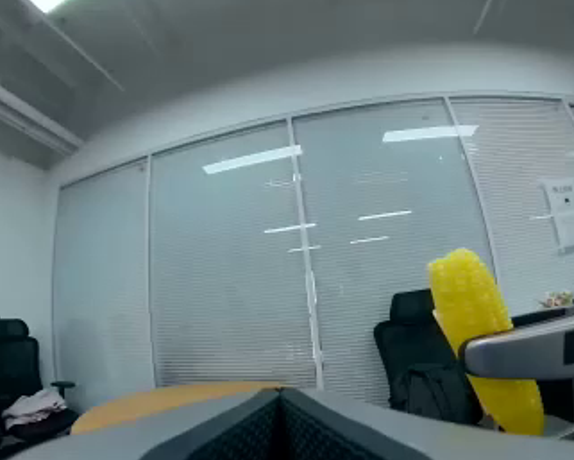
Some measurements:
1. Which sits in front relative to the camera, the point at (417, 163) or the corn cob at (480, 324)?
The corn cob at (480, 324).
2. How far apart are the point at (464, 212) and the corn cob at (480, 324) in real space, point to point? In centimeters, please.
156 cm.
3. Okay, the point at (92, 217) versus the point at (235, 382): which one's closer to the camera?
The point at (235, 382).
